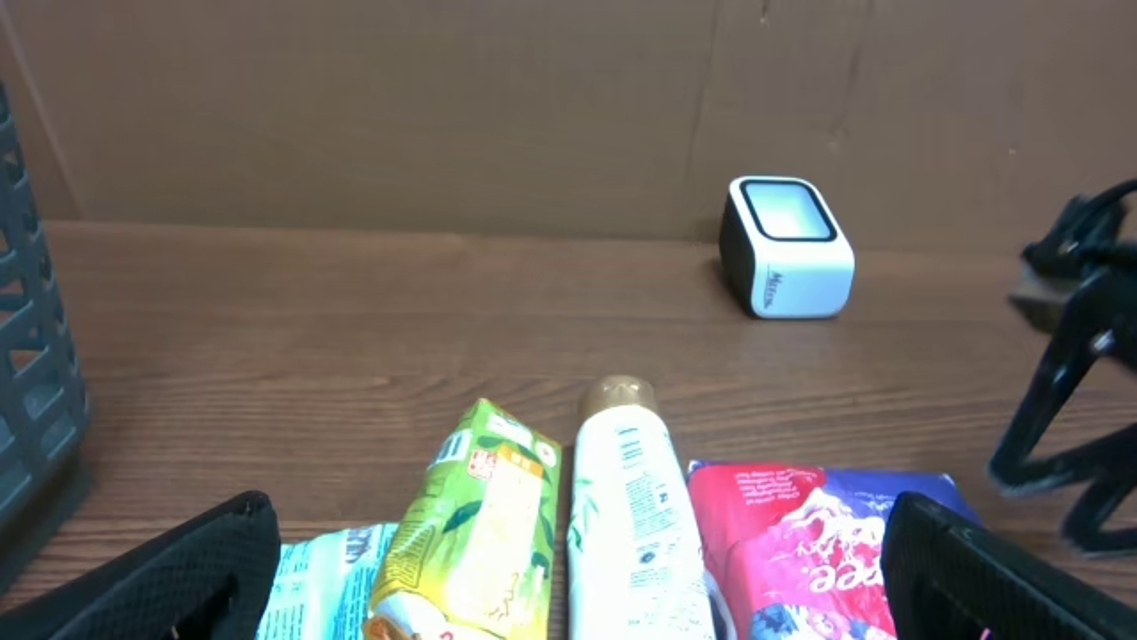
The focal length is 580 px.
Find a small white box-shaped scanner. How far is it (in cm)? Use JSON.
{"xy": [784, 246], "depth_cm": 48.0}
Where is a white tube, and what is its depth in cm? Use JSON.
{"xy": [636, 589], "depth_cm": 22.9}
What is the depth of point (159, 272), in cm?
50.4
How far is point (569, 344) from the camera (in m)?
0.449
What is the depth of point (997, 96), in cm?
57.2
